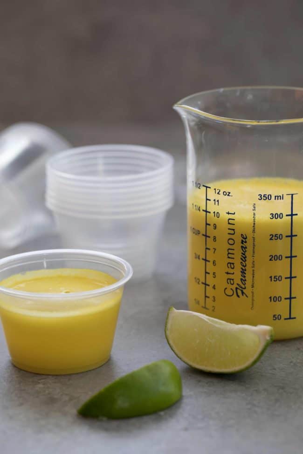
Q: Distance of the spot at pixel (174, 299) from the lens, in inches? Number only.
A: 27.1
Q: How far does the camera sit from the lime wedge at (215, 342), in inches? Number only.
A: 22.7
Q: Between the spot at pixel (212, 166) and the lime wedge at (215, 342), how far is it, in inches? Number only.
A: 4.6
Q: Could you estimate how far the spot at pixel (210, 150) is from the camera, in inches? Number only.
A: 24.9
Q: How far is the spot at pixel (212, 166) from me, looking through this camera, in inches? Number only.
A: 25.5
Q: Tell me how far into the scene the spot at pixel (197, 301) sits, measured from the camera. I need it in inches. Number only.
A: 25.1
